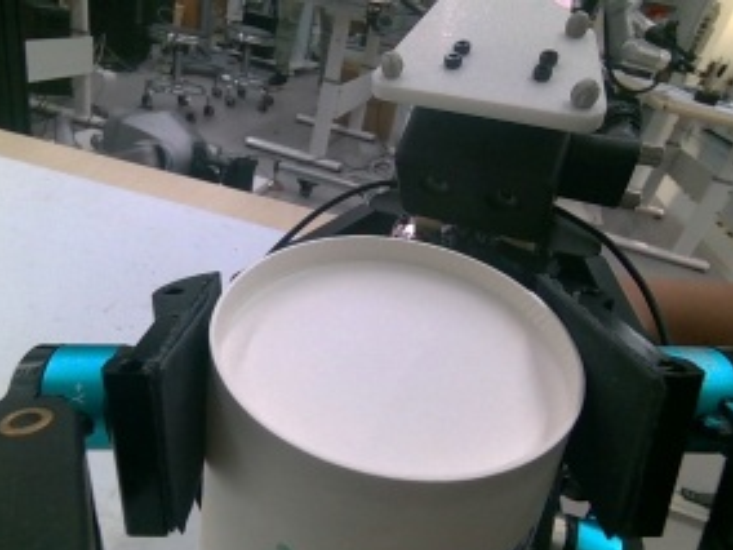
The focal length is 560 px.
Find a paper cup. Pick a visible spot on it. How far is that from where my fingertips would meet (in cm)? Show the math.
Where the fingertips would meet: at (373, 346), depth ~ 11.4 cm
Paper cup: at (398, 380), depth ~ 8.2 cm
Forward = object depth - fingertip depth = 8.2 - 11.4 = -3.2 cm
Right of the fingertips ~ 0.1 cm
Down from the fingertips ~ 0.3 cm
Total distance = sqrt(forward**2 + right**2 + down**2) = sqrt((-3.2)**2 + 0.1**2 + 0.3**2) = 3.2 cm
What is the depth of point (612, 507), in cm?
7.9
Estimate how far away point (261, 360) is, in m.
0.085
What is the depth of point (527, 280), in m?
0.157
